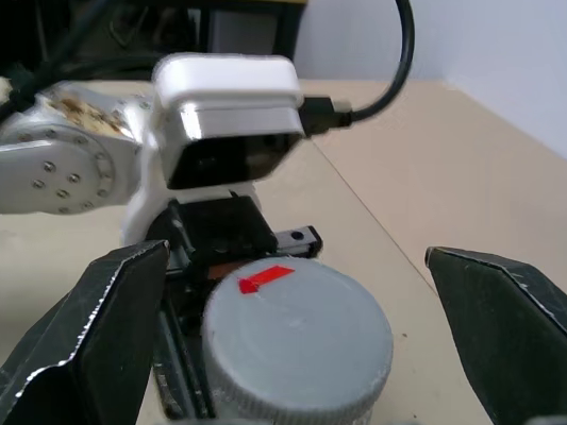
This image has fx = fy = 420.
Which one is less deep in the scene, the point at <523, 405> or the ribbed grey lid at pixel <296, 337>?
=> the point at <523, 405>
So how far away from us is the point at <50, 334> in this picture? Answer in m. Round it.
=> approximately 0.06 meters
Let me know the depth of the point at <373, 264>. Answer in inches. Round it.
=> approximately 15 inches
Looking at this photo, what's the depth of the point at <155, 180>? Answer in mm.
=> approximately 153 millimeters
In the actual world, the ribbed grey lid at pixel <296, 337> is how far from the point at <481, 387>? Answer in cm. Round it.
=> approximately 4 centimeters
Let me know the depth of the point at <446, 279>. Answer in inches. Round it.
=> approximately 4 inches
